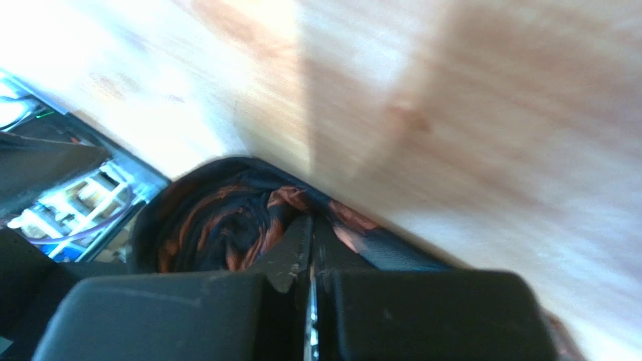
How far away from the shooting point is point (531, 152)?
58mm

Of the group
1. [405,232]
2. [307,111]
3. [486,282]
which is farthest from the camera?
[405,232]

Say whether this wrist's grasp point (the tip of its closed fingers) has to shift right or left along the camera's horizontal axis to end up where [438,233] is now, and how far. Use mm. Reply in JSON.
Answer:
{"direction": "right", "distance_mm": 39}

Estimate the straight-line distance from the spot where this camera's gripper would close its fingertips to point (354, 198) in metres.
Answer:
0.034

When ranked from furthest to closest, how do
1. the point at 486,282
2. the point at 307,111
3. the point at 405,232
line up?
the point at 405,232, the point at 307,111, the point at 486,282

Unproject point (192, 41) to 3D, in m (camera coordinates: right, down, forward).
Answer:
(-0.039, -0.043, 0.100)

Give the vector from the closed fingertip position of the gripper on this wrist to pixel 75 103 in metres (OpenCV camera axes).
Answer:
(-0.233, -0.091, 0.160)

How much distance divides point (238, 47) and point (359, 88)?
0.037 meters

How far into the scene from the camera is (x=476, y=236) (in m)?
0.091

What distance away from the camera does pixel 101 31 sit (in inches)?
5.45

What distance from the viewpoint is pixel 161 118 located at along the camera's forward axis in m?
0.195

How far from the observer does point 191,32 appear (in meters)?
0.096

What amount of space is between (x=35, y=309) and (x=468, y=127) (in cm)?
22.5

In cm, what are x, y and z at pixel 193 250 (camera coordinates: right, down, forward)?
(-5.3, 3.1, 13.8)

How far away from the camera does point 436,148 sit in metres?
0.072

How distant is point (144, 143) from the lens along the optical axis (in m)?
0.304

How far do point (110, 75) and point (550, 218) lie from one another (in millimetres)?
221

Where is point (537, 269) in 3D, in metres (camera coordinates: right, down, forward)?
(0.059, 0.024, 0.086)

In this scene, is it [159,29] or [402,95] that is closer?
[402,95]

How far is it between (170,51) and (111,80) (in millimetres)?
111

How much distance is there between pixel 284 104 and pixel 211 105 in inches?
1.93

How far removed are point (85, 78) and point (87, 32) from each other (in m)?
0.102

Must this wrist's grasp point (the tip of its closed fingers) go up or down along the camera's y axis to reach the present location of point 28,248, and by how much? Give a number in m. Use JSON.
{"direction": "down", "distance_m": 0.020}

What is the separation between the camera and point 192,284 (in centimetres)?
3.4

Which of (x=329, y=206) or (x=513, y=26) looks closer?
(x=513, y=26)

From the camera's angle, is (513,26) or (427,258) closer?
(513,26)

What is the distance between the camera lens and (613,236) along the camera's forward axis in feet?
0.203
